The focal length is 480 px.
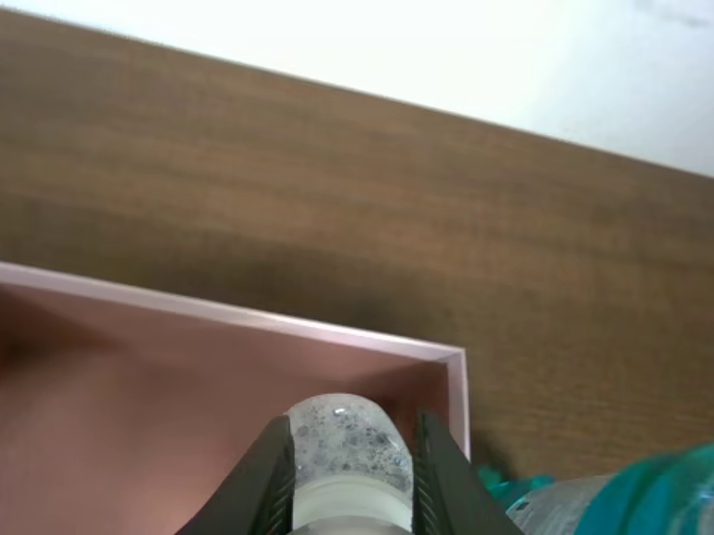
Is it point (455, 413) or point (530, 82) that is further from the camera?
point (530, 82)

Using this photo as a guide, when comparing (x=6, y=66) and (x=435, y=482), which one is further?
(x=6, y=66)

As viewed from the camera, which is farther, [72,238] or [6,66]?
[6,66]

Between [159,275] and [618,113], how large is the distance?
36.4 cm

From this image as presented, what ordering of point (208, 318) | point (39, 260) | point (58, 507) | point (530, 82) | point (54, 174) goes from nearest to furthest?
1. point (208, 318)
2. point (58, 507)
3. point (39, 260)
4. point (54, 174)
5. point (530, 82)

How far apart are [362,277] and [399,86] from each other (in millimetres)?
170

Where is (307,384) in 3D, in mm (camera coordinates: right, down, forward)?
(-24, 56, 231)

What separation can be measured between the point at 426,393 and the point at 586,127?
31.1 cm

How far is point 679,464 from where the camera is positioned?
0.147 meters

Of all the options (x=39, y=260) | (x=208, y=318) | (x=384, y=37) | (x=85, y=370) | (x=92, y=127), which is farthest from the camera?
(x=384, y=37)

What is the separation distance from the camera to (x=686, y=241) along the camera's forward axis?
0.393m

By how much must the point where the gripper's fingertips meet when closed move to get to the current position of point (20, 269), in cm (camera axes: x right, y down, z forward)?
(-11.1, -3.4, 6.4)

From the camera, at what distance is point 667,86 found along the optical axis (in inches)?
14.38

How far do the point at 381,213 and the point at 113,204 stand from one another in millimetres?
167

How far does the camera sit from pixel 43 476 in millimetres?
206

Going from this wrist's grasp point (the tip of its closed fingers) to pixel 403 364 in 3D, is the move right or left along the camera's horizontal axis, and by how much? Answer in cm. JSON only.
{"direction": "right", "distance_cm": 2.2}

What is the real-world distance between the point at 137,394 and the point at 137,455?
2.8 cm

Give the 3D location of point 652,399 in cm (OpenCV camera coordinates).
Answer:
(18.7, 8.4, 31.1)

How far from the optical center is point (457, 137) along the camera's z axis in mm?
383

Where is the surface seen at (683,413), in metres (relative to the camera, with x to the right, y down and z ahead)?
(0.207, 0.093, 0.312)

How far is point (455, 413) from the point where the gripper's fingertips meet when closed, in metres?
0.093

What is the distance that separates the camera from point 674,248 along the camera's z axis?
1.263 ft

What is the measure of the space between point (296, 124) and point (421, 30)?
109 mm

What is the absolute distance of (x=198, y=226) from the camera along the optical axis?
0.937ft

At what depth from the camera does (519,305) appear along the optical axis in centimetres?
31.9

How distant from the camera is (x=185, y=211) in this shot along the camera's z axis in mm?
288

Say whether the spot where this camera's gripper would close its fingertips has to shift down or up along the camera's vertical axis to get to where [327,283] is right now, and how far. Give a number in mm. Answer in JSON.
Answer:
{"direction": "up", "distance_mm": 25}
